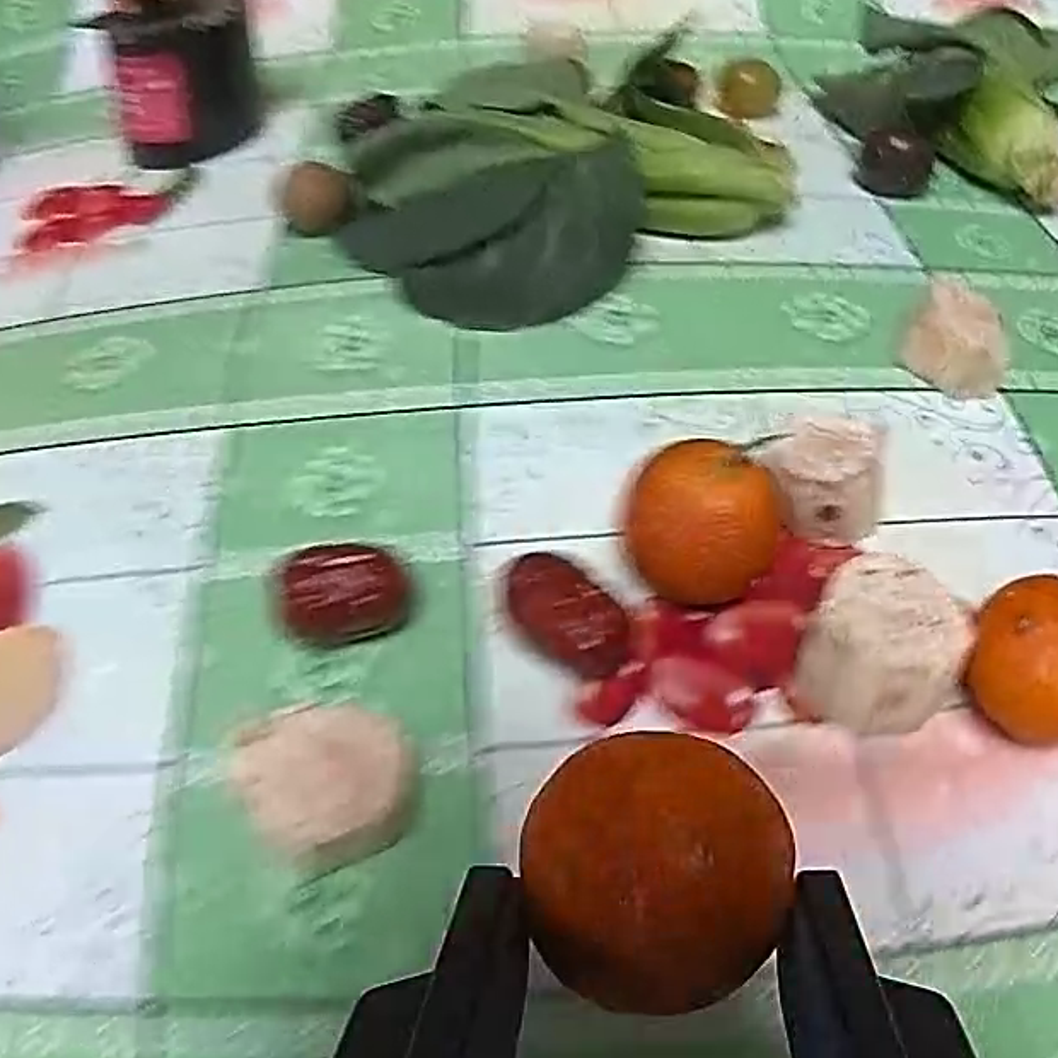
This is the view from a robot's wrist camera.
Q1. If the photo were rotated 180 degrees, which side of the jar near column 185, row 69 would the dark reddish orange near column 656, row 854 be on, right or left?
A1. Left

Q2. If a robot wrongly reported which side of the dark reddish orange near column 656, row 854 the jar near column 185, row 69 is on, what did it report, left or right?
A2. Right

